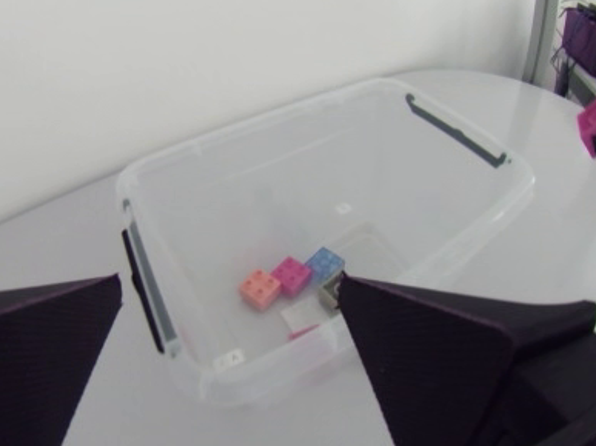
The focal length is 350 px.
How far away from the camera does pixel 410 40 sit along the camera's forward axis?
0.726 m

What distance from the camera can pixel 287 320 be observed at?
1.135 feet

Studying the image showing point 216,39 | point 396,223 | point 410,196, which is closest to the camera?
point 410,196

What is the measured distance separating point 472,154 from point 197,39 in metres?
0.418

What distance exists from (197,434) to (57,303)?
0.268 m

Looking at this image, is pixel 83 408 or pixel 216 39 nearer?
pixel 83 408

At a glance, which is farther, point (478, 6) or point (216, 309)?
point (478, 6)

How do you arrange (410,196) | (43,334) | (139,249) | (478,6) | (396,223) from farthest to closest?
1. (478,6)
2. (396,223)
3. (410,196)
4. (139,249)
5. (43,334)

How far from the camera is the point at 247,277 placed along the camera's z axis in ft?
1.215

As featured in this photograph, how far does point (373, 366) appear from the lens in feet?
0.294

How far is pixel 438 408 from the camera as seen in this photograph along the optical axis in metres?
0.063

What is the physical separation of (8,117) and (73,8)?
18.7cm

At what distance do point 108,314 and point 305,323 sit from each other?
0.897 feet

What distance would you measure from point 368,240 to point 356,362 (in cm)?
15.3

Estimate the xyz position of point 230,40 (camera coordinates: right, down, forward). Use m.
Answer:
(-0.099, -0.291, 0.496)

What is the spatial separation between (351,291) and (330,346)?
0.068 meters

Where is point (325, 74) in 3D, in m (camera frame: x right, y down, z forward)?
(0.064, -0.291, 0.650)

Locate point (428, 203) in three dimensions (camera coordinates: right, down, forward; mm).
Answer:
(145, -19, 366)

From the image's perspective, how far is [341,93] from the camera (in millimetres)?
315

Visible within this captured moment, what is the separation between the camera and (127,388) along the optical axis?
28.7 cm

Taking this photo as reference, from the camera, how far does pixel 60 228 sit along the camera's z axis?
16.88 inches

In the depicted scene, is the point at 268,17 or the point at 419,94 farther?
the point at 268,17

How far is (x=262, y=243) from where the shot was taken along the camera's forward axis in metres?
0.383
